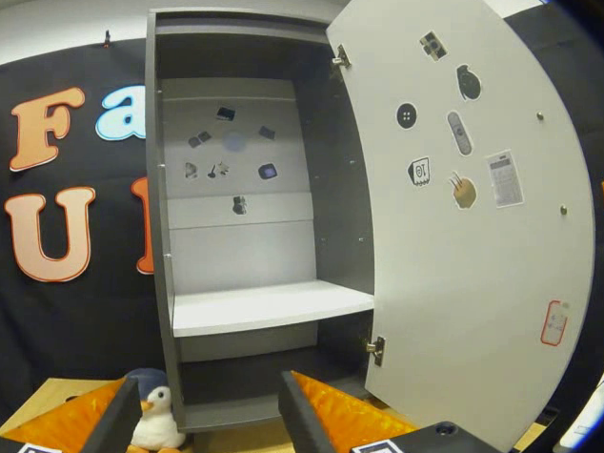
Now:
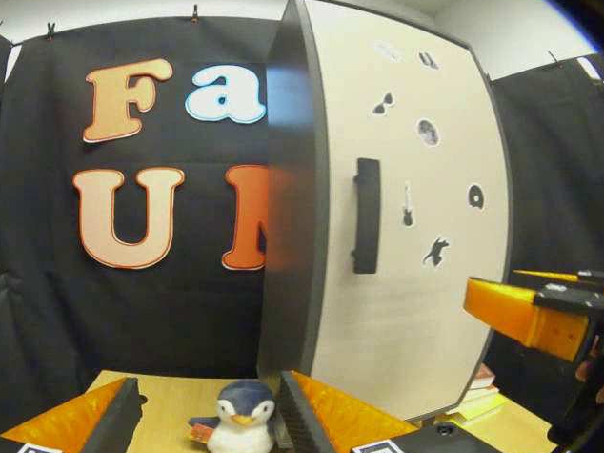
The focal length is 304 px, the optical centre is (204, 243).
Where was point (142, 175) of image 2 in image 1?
[60, 196]
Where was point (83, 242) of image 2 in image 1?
[17, 261]
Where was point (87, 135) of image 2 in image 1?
[13, 165]
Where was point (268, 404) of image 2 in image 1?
[163, 390]
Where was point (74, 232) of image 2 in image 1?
[9, 252]
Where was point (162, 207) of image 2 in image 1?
[79, 223]
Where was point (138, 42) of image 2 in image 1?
[56, 73]
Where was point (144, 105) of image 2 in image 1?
[60, 132]
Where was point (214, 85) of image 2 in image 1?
[121, 106]
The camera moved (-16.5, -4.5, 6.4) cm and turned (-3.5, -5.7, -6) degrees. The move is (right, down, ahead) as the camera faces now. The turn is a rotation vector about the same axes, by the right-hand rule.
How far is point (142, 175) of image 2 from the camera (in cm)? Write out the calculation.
Match in image 1: (60, 196)
Lens distortion: too large to triangulate
Depth by eye ≈ 83.4 cm
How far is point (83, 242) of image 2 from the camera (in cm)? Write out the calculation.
Match in image 1: (17, 261)
Lens distortion: too large to triangulate
Depth by eye ≈ 85.2 cm
